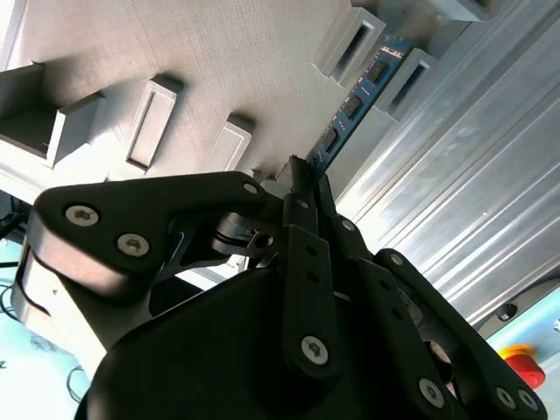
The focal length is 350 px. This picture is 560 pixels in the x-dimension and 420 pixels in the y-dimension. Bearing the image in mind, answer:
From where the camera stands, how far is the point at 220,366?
63 mm

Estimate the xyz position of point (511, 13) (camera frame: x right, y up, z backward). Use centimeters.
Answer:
(12.5, 10.4, -18.5)

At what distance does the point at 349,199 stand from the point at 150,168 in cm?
13.5

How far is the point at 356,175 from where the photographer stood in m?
0.233

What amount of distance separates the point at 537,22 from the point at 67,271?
0.809 feet

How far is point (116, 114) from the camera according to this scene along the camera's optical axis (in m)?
0.206

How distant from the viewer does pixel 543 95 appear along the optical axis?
0.207 metres

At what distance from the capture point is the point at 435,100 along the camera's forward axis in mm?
208

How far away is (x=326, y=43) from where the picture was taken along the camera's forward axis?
18.7cm

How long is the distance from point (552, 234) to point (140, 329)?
0.306 metres

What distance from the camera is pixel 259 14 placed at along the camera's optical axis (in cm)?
18.0

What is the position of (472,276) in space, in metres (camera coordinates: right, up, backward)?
(0.158, -0.056, -0.281)

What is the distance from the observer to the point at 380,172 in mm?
233

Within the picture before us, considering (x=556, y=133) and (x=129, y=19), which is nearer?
(x=129, y=19)

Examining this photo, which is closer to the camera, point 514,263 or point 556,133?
point 556,133

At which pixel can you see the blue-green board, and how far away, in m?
[354,105], 0.144 m

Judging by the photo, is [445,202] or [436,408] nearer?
[436,408]
